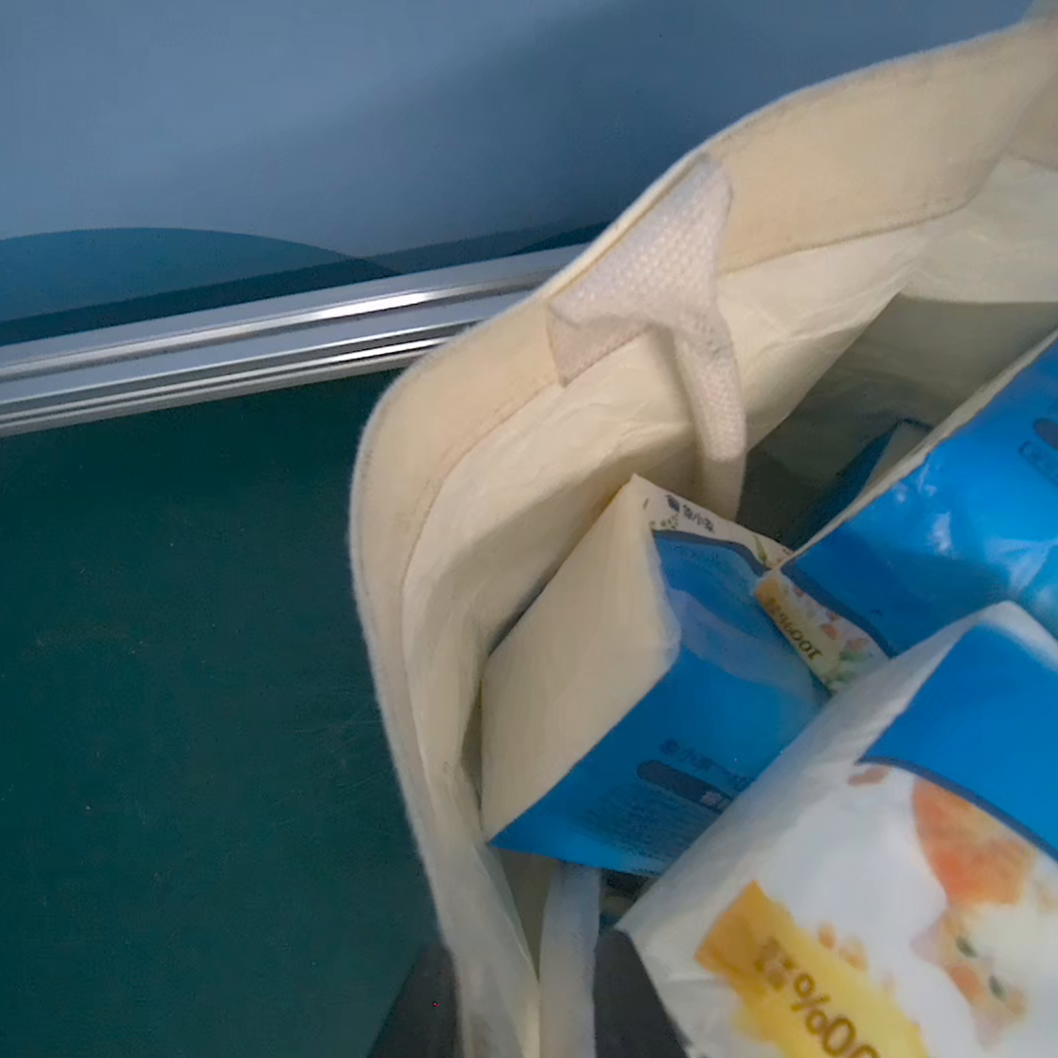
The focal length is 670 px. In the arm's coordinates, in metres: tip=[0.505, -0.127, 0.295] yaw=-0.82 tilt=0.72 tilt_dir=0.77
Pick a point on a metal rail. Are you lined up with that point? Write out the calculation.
Metal rail: pixel (40, 355)
Where the gripper would land if lowered vertically: (533, 772)
Gap right in the picture ≈ -0.261 m
Gap up in the picture ≈ 0.204 m
Picture right, in the arm's axes = (cos(yaw), sin(yaw)) = (cos(-0.82), sin(-0.82)) = (0.682, -0.731)
Picture up, in the arm's axes = (-sin(yaw), cos(yaw)) = (0.731, 0.682)
Move = gap right * picture right + gap up * picture up = -0.261 * (0.682, -0.731) + 0.204 * (0.731, 0.682) = (-0.029, 0.330) m
New position = tip + move = (0.505, -0.127) + (-0.029, 0.330) = (0.476, 0.203) m
Distance to move = sqrt((-0.029)^2 + 0.330^2) = 0.331 m
Lined up (within 0.02 m)? 0.331 >= 0.02, so no
